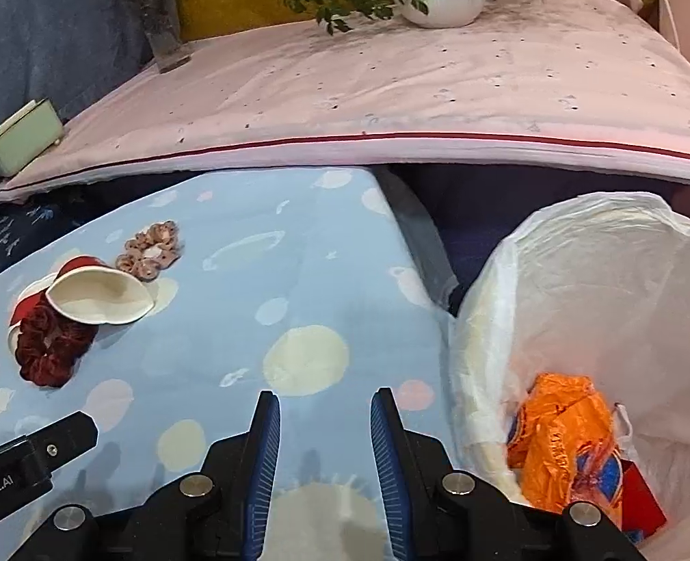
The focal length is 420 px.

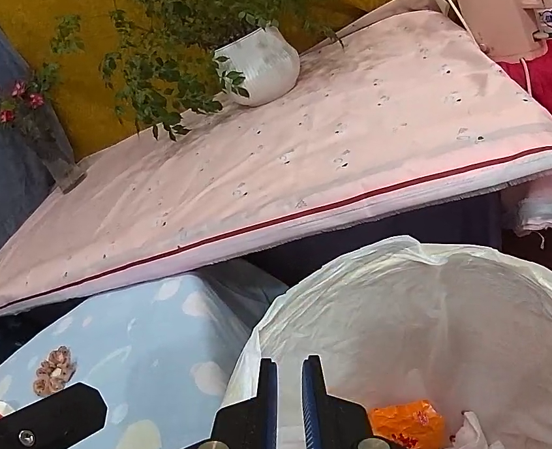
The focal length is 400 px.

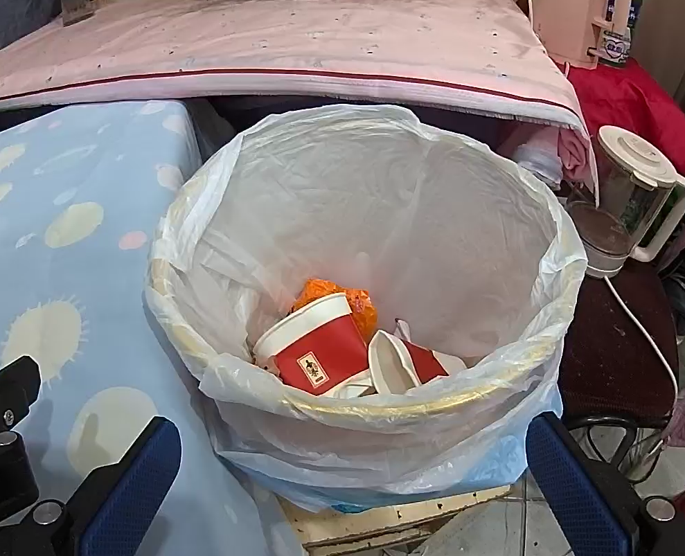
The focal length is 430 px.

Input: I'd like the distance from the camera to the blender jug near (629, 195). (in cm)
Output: 54.7cm.
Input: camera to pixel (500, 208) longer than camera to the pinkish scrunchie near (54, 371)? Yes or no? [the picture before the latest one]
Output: Yes.
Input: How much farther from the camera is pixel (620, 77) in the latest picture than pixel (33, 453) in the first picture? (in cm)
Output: 47.3cm.
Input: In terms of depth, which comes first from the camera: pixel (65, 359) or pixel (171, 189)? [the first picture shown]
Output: Pixel (65, 359).
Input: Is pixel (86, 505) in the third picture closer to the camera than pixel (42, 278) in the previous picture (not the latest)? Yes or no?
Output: Yes.
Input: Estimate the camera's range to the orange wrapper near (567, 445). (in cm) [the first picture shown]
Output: 30.0cm.
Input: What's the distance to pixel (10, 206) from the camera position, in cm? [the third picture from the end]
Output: 78.0cm.
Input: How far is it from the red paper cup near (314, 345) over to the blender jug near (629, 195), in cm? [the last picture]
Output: 53.9cm.
